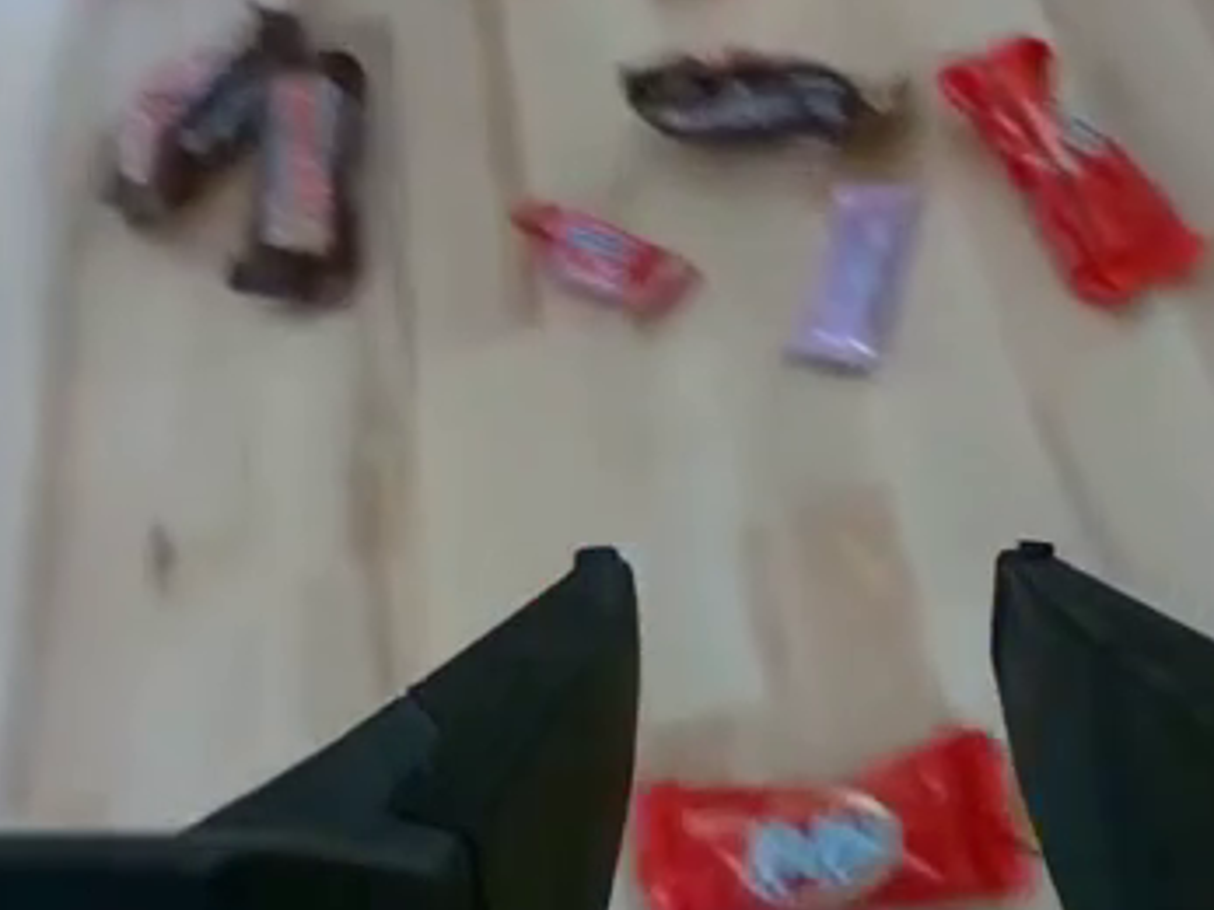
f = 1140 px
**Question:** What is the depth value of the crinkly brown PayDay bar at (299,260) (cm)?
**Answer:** about 35.9 centimetres

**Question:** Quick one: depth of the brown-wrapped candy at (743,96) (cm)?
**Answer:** about 34.6 centimetres

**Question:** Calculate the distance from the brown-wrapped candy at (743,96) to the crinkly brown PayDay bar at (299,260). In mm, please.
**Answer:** about 149 millimetres

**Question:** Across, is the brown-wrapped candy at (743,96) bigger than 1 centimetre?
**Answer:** yes

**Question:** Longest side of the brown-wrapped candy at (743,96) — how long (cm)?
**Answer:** about 8.6 centimetres

